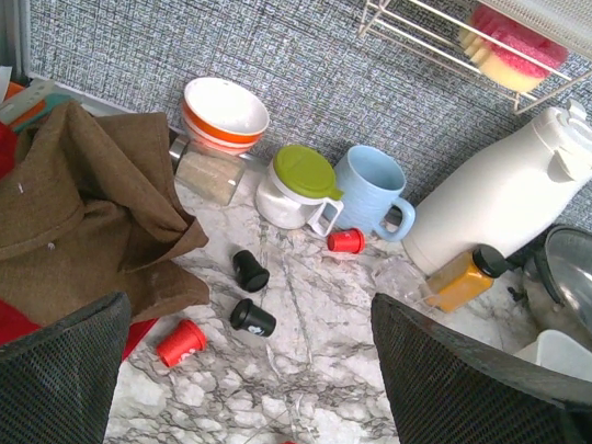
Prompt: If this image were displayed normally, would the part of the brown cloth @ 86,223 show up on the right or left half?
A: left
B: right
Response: A

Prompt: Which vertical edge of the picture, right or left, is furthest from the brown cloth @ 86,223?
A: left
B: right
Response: B

